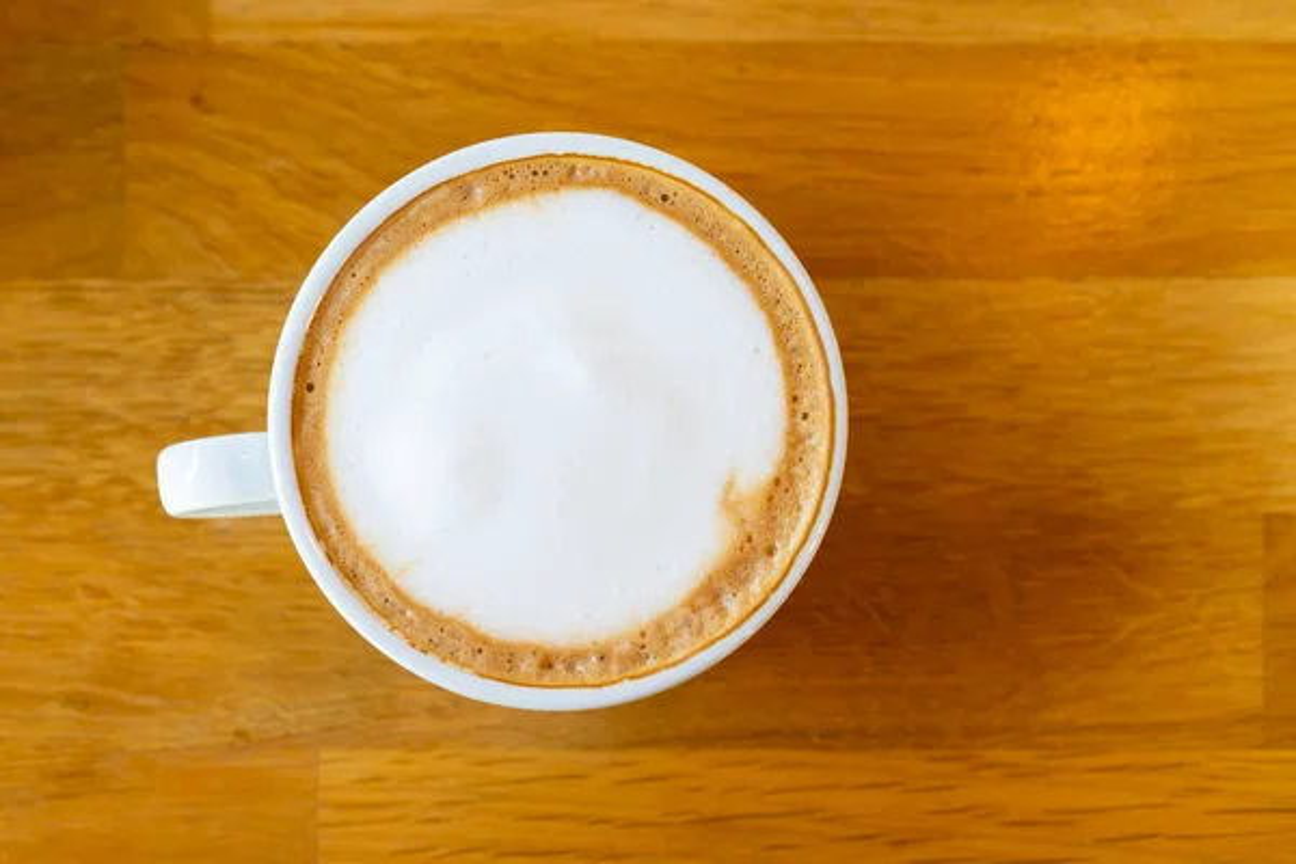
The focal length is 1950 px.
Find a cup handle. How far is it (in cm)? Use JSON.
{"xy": [219, 478], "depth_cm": 33.4}
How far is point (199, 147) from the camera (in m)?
0.385
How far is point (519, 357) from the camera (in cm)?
33.7
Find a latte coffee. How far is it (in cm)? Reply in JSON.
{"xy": [564, 420], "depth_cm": 33.5}
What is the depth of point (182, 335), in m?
0.382
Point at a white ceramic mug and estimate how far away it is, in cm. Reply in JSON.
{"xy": [275, 476], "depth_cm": 33.6}
